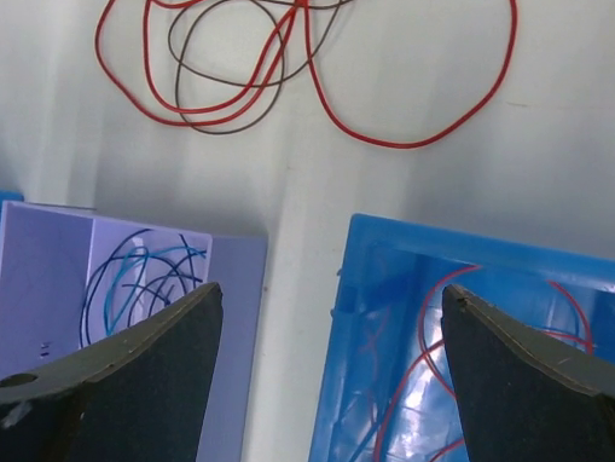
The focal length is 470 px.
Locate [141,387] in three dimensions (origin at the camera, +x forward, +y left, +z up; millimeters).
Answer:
(90, 31, -30)

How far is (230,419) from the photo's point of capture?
0.317 m

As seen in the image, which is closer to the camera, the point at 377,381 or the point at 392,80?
the point at 377,381

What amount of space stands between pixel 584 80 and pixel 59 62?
1.327 feet

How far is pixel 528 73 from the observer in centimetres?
27.2

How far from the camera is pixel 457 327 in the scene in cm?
12.7

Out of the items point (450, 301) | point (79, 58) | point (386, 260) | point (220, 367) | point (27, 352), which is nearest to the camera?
point (450, 301)

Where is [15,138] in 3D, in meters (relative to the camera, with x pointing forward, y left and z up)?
(0.435, 0.261, 0.082)

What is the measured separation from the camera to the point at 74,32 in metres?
0.410

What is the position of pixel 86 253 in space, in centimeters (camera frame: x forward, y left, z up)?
(39.2, 17.9, -1.8)

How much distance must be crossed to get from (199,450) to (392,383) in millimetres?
124

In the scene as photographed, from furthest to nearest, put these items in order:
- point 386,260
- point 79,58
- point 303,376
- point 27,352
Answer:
1. point 79,58
2. point 27,352
3. point 303,376
4. point 386,260

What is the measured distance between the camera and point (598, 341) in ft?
0.836

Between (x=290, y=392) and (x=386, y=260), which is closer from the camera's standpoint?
(x=386, y=260)

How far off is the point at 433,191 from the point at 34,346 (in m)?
0.312

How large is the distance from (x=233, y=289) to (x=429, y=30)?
204 millimetres

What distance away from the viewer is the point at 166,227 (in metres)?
0.284

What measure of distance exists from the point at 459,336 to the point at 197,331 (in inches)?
2.77

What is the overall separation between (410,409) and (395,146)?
0.167 meters

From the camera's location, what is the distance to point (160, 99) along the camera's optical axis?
0.373 metres

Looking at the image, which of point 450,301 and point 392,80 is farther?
point 392,80

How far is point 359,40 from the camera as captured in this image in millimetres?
312

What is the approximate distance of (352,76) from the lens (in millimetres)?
314
